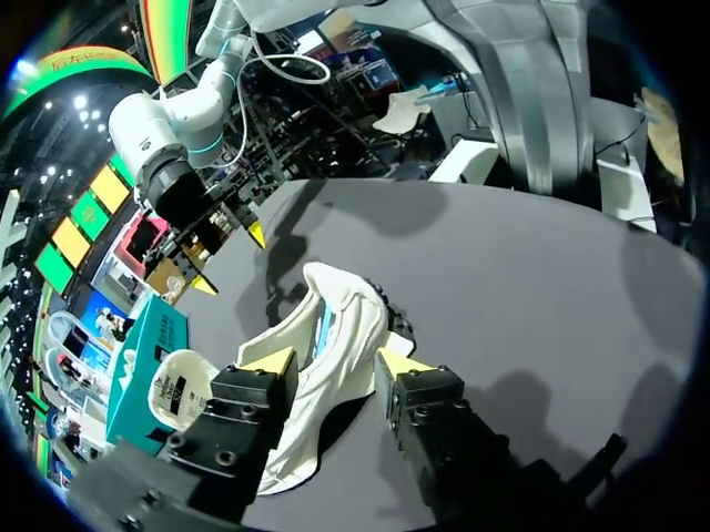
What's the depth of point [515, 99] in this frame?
Somewhere near 314 mm.
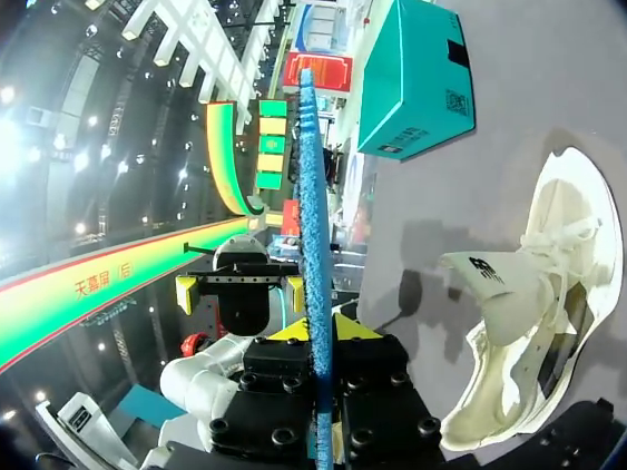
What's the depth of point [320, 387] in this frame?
Somewhere near 71 mm.
